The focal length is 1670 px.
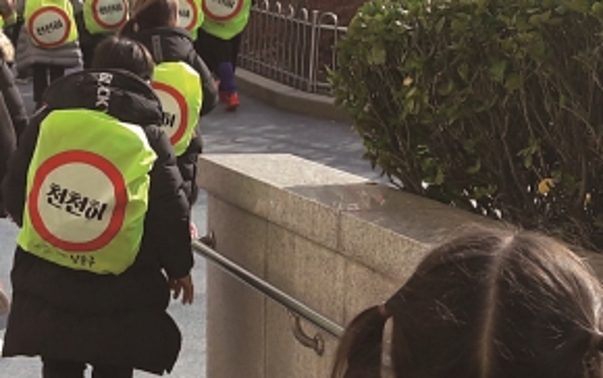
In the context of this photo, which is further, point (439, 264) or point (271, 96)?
point (271, 96)

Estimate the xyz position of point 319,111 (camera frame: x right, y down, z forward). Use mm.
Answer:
(175, -765, 16438)

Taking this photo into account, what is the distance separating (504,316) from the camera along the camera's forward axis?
1.80m

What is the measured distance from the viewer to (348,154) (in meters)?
14.0

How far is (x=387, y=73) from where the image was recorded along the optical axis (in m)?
6.11

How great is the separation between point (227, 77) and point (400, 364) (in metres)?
14.4

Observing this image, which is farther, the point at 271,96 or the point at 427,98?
the point at 271,96

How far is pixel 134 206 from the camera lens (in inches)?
225

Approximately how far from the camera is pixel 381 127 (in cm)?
620

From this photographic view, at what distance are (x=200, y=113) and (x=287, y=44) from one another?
9.00 metres

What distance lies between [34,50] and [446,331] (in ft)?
39.6

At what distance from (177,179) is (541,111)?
148cm

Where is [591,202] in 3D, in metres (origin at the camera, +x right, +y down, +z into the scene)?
(0.84, 0.04, 4.82)

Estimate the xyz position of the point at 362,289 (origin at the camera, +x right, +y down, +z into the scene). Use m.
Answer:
(0.18, 0.30, 4.90)

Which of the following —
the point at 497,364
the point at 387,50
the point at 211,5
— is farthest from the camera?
the point at 211,5

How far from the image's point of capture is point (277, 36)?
59.3 ft

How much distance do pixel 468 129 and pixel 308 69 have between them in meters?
11.8

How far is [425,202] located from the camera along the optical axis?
17.6 feet

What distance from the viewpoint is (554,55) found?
4807 millimetres

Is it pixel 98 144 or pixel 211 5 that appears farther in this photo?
pixel 211 5

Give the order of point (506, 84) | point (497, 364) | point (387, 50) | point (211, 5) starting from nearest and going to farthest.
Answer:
1. point (497, 364)
2. point (506, 84)
3. point (387, 50)
4. point (211, 5)

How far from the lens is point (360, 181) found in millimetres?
5839

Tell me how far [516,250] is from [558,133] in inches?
121
